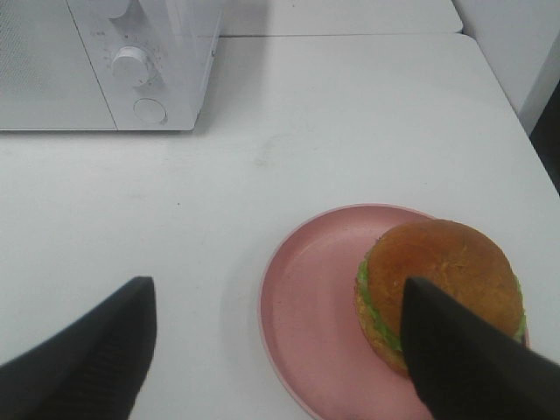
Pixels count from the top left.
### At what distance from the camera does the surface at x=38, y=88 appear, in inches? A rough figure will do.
19 inches

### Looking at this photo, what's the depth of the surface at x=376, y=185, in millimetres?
480 millimetres

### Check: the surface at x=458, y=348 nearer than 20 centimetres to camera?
yes

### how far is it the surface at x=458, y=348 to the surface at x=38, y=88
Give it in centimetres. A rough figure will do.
52 centimetres

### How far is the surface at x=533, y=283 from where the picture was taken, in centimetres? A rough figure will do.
40 centimetres

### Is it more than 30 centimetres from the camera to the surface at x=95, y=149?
yes

